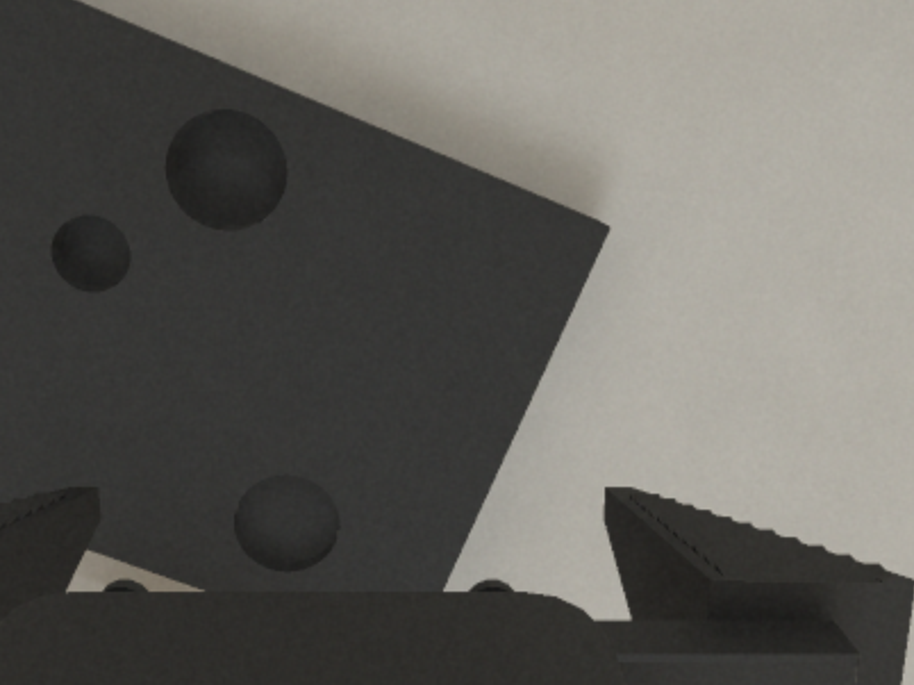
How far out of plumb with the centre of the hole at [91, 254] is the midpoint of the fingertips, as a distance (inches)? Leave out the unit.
2.6
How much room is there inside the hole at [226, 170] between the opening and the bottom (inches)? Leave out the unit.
0.3
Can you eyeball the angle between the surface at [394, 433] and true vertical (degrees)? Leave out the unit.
90
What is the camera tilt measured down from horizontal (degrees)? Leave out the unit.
73
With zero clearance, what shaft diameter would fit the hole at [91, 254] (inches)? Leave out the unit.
0.7
